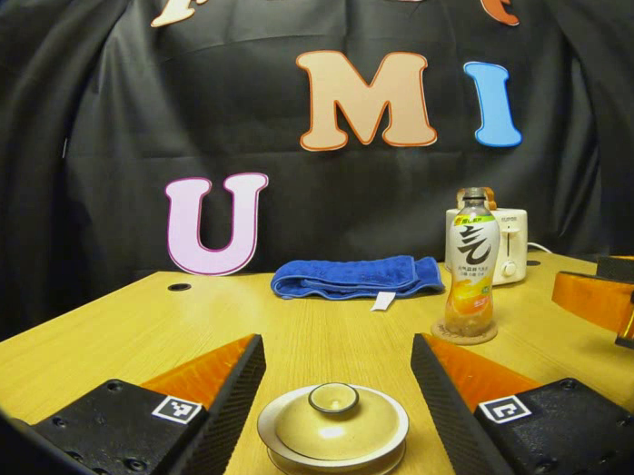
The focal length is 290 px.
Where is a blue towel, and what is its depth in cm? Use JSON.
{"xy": [337, 280], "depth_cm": 53.3}
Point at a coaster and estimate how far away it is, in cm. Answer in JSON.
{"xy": [490, 332], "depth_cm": 28.7}
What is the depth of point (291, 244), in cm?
69.9
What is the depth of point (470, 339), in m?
0.283
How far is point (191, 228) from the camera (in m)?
0.670
